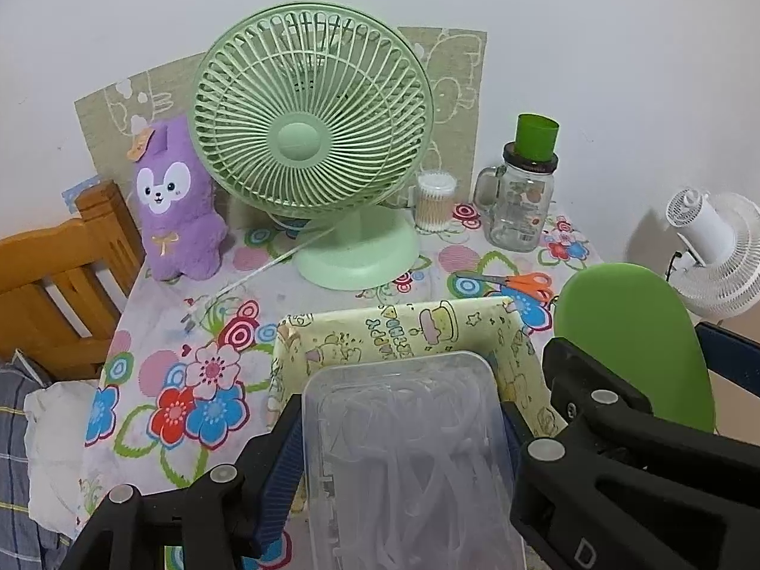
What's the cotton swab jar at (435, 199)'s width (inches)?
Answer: ~2.3 in
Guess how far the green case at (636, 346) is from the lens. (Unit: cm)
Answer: ~12.1 cm
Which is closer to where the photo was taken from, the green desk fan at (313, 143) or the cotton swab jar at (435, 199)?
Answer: the green desk fan
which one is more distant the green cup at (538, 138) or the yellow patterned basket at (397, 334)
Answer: the green cup
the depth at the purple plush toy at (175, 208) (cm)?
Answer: ~39.2 cm
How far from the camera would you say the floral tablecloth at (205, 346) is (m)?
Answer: ~0.385 m
